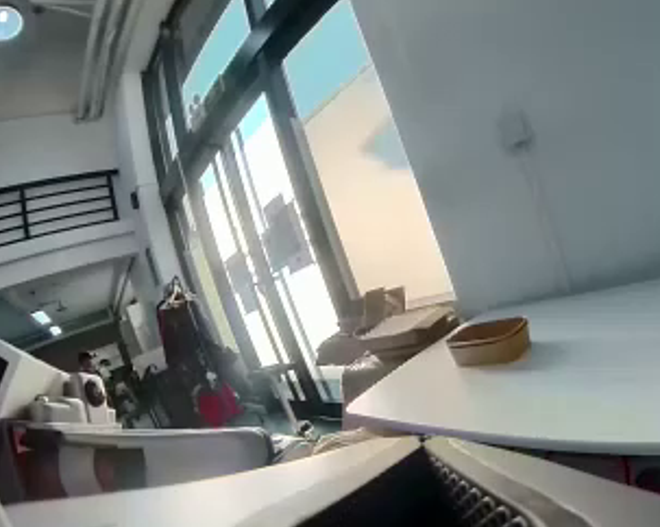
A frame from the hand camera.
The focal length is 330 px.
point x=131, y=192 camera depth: 416.7 cm.
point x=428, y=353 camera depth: 81.3 cm.
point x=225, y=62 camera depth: 261.8 cm.
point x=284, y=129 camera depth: 213.1 cm.
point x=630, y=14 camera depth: 49.9 cm.
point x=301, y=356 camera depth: 265.7 cm.
